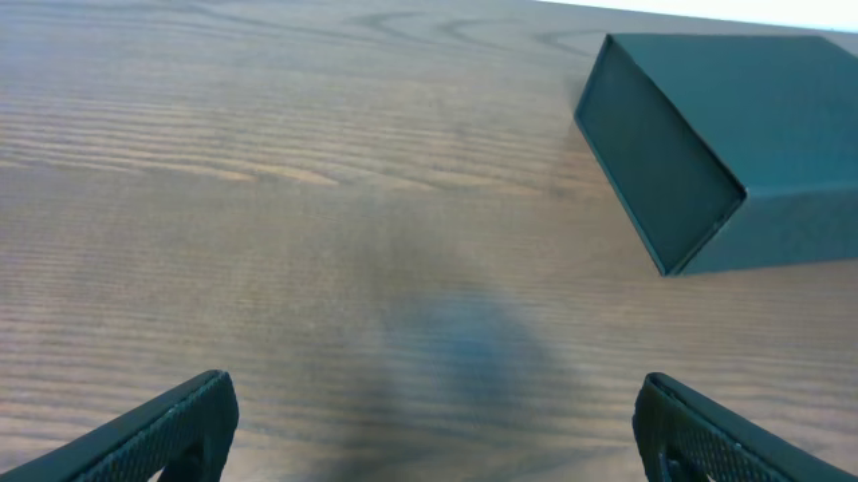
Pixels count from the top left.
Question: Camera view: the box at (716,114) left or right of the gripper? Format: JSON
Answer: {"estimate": "right"}

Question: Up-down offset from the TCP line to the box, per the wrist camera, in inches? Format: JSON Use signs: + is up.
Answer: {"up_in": 1.0}

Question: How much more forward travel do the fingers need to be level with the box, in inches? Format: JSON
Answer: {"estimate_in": 8.2}

